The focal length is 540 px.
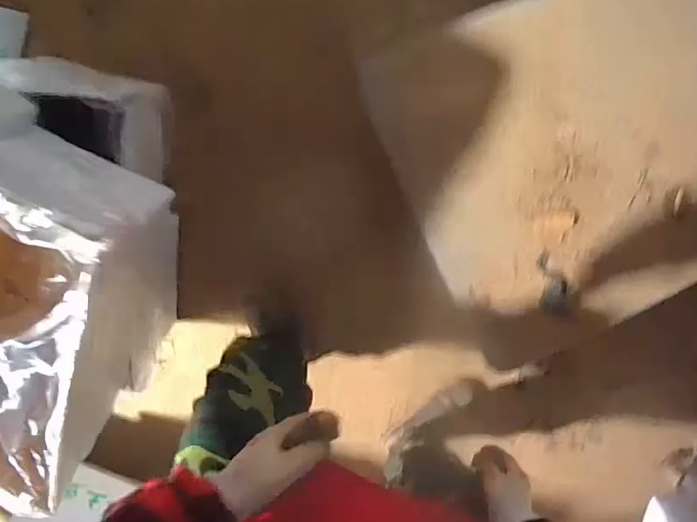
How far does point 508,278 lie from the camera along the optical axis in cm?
82.7

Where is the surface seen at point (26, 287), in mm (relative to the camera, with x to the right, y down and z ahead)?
(-487, 38, 698)

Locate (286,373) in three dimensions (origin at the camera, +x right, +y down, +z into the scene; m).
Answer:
(-0.104, 0.183, 0.864)

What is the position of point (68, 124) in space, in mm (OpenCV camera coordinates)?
(-397, -185, 657)

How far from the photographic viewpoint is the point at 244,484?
44.8cm

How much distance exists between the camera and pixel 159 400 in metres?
1.245

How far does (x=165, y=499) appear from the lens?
0.402 m

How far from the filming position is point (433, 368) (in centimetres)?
114.2

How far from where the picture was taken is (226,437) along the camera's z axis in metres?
0.640

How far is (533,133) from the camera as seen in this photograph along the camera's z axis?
2.507 ft

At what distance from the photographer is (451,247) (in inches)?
32.53

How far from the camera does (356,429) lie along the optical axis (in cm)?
113.0

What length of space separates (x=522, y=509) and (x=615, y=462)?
78.9 centimetres
